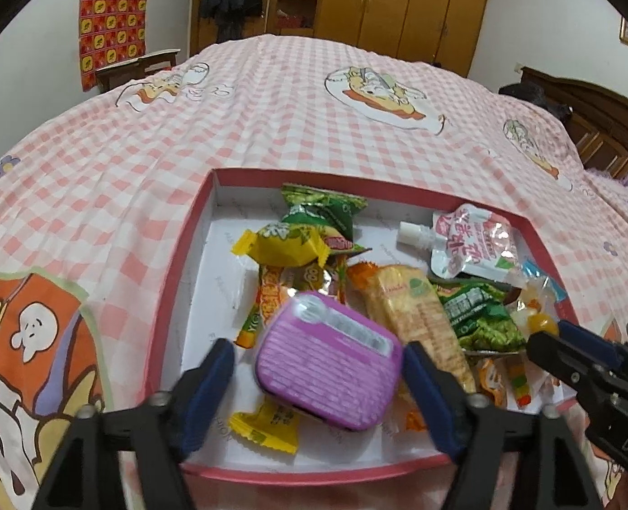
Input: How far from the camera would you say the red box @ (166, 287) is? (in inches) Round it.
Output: 5in
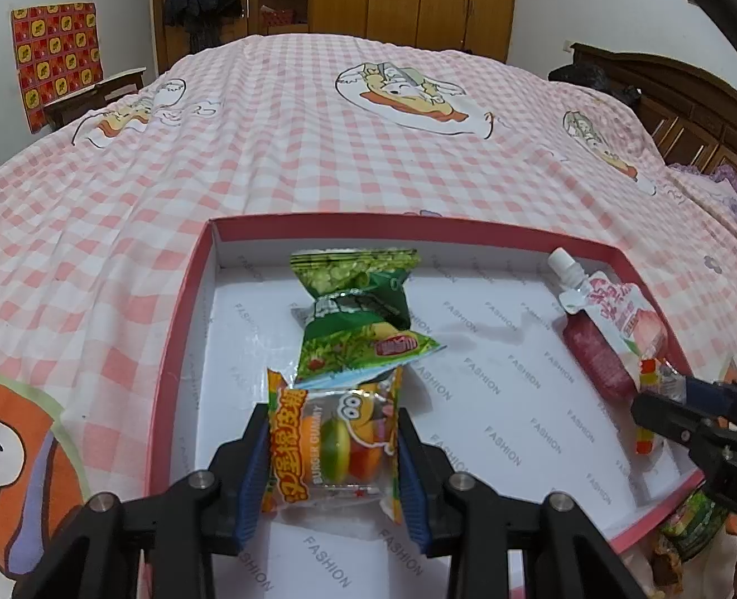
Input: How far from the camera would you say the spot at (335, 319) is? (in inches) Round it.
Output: 5in
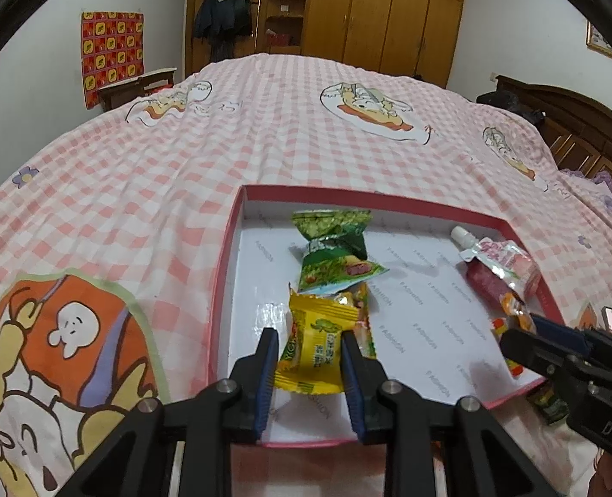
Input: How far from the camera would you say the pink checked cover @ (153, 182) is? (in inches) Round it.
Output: 10in
